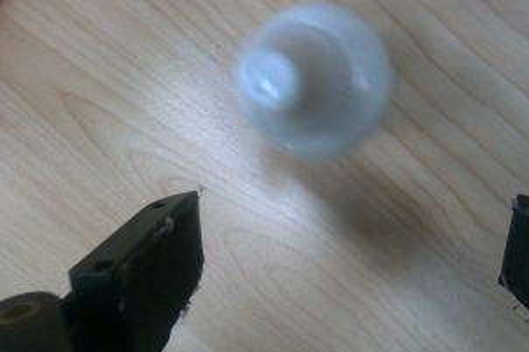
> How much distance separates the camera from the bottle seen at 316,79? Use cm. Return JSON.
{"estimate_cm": 12.1}
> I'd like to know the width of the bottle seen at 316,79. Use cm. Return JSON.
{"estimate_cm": 4.7}
